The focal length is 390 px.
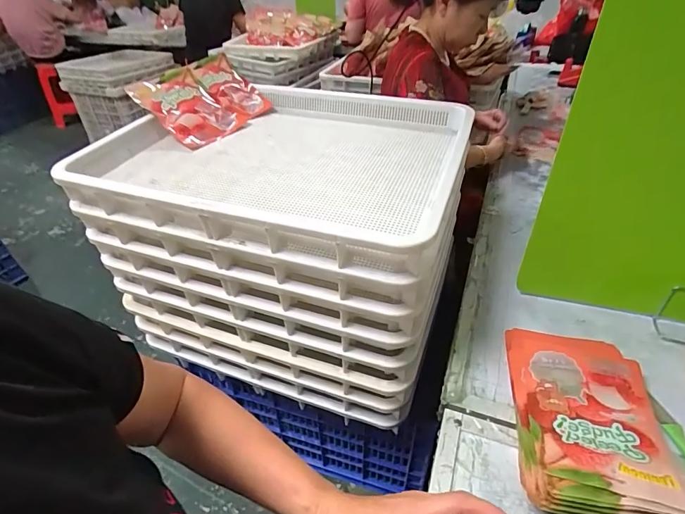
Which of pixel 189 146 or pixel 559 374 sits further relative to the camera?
pixel 189 146

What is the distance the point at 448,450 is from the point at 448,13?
875mm

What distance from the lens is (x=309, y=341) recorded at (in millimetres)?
664

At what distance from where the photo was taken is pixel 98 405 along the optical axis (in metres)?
0.269

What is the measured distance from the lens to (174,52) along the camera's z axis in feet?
7.972

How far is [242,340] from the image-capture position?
0.739 m

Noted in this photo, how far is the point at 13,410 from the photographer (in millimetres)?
214

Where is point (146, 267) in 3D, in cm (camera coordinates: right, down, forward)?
(-36.0, 1.9, 71.9)

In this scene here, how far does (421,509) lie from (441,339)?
0.548m

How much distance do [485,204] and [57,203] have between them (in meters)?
2.432

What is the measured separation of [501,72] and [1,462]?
1.383 metres

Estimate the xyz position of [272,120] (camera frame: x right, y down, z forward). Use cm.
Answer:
(-16.2, -31.6, 90.5)

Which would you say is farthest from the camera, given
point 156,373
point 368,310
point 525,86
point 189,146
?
point 525,86

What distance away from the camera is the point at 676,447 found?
51.7cm

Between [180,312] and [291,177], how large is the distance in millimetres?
348

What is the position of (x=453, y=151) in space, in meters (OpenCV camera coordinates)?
(0.193, -0.184, 0.685)

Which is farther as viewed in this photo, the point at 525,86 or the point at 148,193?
the point at 525,86

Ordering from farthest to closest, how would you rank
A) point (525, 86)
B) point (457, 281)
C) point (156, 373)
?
point (525, 86) → point (457, 281) → point (156, 373)

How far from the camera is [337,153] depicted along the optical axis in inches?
29.07

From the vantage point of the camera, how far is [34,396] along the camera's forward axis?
22.8 centimetres

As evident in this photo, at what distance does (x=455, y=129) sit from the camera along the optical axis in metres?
0.799

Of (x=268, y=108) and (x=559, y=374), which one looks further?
(x=268, y=108)

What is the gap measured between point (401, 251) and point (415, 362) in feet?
0.956
